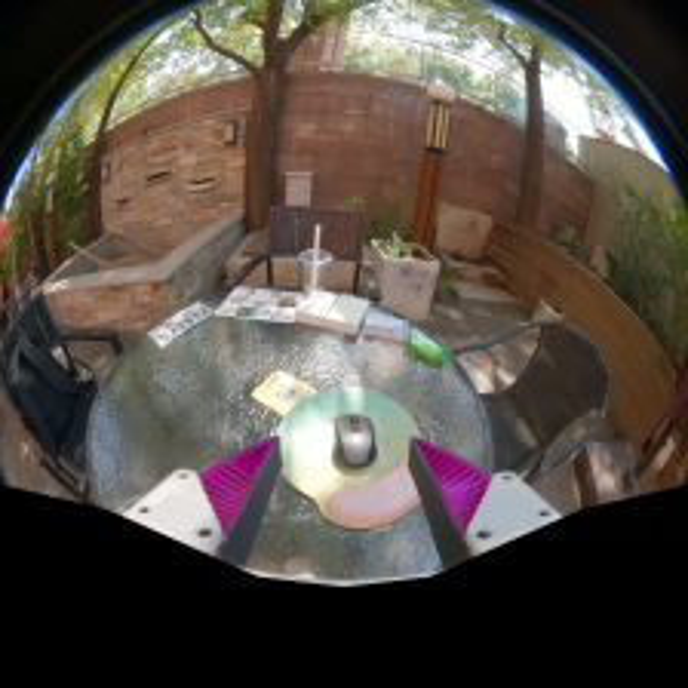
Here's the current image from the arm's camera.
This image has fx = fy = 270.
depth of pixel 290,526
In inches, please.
10.8 inches
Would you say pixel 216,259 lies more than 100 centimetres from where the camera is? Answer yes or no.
yes
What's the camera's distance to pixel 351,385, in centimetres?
48.5 centimetres
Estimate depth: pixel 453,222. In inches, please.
122.1 inches
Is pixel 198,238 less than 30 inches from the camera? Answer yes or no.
no
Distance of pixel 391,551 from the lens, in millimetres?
256 millimetres
